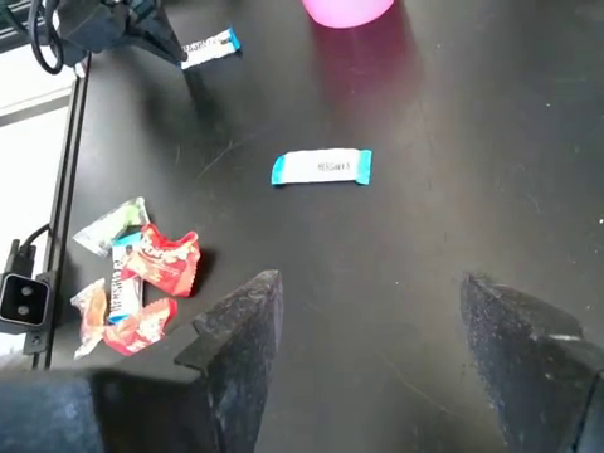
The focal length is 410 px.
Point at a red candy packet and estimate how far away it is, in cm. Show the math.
Location: (164, 258)
Edges: (136, 247), (195, 267)
Span in the image = √((195 - 136)² + (267 - 247)²) = 62 px
Real span ≈ 5.7 cm
Depth = focal length × real span / span in the image = 410 × 5.7 / 62 = 37.7 cm
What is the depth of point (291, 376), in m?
0.320
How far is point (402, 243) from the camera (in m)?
0.344
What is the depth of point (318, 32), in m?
0.472
